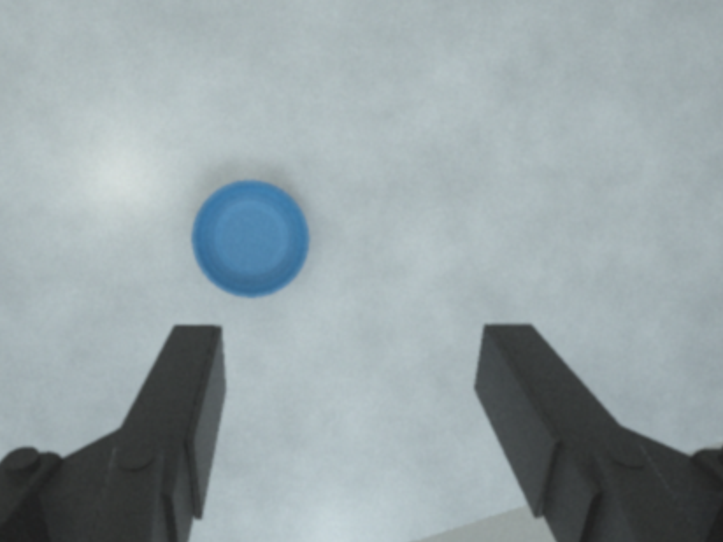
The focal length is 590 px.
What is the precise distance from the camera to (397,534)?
1.543 feet

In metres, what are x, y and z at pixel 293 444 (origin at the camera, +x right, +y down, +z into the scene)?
(-0.053, 0.135, 0.447)

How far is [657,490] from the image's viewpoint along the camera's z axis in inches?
2.95

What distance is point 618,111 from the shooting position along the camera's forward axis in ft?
1.48

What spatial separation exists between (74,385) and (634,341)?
0.43 meters

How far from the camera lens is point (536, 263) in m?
0.46

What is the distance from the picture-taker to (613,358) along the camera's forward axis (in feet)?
1.57

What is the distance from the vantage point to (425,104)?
0.43 m

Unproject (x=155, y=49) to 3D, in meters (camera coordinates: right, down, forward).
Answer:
(-0.140, -0.148, 0.397)

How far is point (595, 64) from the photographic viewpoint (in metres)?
0.45

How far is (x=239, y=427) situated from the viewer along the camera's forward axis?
439 millimetres
